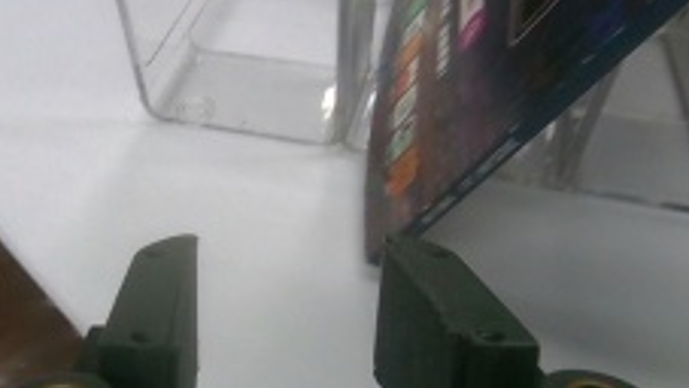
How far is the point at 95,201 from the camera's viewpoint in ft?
0.772

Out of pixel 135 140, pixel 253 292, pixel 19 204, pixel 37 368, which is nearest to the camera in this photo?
pixel 37 368

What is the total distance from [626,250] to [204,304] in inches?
5.40

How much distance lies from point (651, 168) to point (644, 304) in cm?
5.7

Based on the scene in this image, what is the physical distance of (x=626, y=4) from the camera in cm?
14.4

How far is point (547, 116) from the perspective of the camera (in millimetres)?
162

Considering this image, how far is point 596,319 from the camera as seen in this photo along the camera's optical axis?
211 millimetres

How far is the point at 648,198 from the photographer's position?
242 millimetres

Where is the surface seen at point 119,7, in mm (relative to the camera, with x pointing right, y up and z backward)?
(-78, 65, -223)

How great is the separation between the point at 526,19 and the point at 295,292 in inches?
4.02

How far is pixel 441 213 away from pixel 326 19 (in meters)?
0.150

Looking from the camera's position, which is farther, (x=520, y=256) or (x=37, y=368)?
(x=520, y=256)

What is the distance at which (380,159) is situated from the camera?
232 millimetres

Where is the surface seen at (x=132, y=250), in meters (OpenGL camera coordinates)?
(-0.074, -0.019, -0.221)

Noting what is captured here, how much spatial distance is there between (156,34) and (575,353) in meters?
0.184

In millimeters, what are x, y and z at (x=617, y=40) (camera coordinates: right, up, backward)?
(53, 30, -145)

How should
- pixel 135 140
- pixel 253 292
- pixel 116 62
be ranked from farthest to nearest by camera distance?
pixel 116 62
pixel 135 140
pixel 253 292

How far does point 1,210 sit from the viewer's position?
23.0cm

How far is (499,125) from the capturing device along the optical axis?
0.563 ft

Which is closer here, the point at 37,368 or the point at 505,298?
the point at 37,368

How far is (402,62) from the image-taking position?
0.836 feet

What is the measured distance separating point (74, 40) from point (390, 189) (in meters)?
0.180
